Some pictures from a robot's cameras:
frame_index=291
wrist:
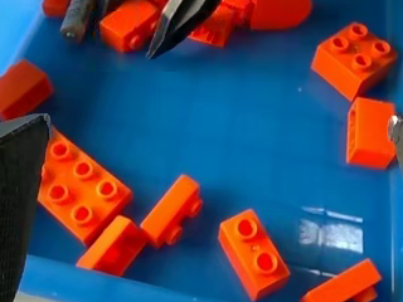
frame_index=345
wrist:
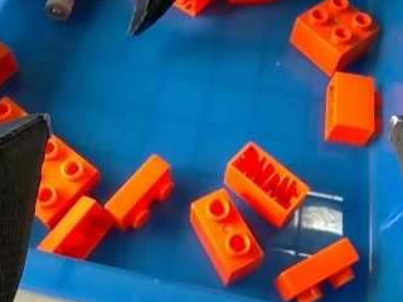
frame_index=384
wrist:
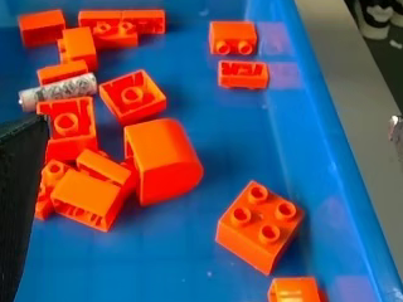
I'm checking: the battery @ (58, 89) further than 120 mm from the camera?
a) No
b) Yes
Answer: b
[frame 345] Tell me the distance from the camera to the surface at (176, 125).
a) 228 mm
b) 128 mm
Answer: a
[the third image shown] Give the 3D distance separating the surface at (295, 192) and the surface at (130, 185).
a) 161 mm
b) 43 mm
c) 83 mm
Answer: c
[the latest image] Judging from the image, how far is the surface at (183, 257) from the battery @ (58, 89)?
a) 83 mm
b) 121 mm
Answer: b
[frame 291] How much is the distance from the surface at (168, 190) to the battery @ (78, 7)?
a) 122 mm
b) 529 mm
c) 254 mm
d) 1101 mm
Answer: a
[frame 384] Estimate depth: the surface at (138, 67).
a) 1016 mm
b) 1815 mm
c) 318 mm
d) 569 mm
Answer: c
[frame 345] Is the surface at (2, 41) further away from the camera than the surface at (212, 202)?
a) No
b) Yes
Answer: b
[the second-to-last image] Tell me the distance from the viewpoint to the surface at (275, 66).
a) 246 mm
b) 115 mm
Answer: a
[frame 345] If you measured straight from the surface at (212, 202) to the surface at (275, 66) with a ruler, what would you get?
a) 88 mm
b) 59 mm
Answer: a
